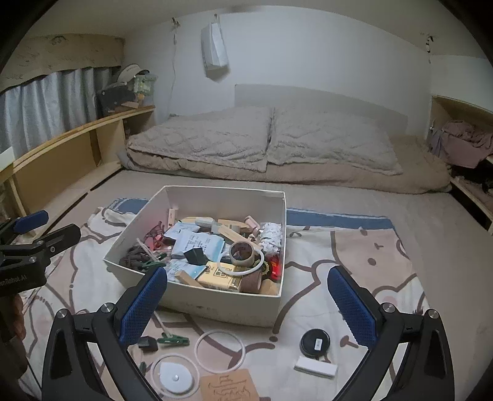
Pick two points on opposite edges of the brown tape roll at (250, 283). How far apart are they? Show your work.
Actual size ≈ 3.3 cm
Edge pixels: (240, 280), (261, 281)
Size in pixels = √((261 − 240)² + (281 − 280)²) = 21 px
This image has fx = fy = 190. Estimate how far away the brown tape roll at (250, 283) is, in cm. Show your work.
Distance = focal length × actual size / size in pixels = 190 × 3.3 / 21 = 29.9 cm
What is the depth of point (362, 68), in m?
0.729
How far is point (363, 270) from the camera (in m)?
0.358
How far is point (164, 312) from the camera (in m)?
0.293
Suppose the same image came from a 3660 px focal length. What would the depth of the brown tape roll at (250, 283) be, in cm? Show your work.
Distance = focal length × actual size / size in pixels = 3660 × 3.3 / 21 = 575.1 cm
